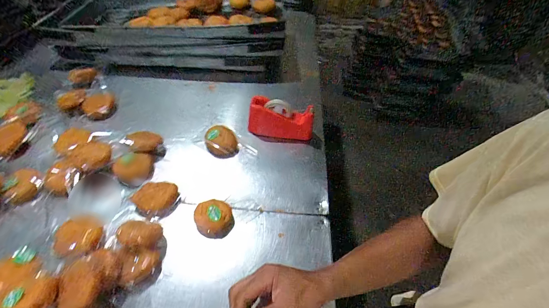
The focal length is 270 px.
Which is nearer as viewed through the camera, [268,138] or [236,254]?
[236,254]

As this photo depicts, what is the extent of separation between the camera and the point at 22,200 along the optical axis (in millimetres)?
675

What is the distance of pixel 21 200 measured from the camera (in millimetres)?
675

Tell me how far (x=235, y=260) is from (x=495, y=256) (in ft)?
1.70

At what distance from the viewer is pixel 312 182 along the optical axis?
2.582 ft

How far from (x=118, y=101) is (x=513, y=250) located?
103.7cm

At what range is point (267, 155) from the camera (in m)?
0.85

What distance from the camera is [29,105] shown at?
0.88 m

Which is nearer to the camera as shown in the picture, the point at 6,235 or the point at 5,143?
the point at 6,235

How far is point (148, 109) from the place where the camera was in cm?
95.9

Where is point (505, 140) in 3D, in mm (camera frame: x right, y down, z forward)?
(244, -14, 290)

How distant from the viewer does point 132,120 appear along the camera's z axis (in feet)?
3.15

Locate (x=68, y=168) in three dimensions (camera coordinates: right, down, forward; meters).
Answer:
(-0.543, 0.037, 0.724)

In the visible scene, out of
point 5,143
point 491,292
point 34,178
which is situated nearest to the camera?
point 491,292

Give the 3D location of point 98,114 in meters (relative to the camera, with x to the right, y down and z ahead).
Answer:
(-0.589, -0.133, 0.916)

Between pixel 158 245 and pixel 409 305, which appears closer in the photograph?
pixel 409 305

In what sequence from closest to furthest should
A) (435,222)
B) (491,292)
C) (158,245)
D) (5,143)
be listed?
(491,292) < (435,222) < (158,245) < (5,143)

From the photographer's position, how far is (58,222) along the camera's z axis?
677 mm

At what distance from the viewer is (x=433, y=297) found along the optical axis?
0.34 meters

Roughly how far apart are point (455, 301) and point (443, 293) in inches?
1.24

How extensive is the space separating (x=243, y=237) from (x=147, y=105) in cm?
58.8

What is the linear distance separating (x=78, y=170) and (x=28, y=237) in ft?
0.60

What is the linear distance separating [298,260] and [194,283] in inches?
9.52
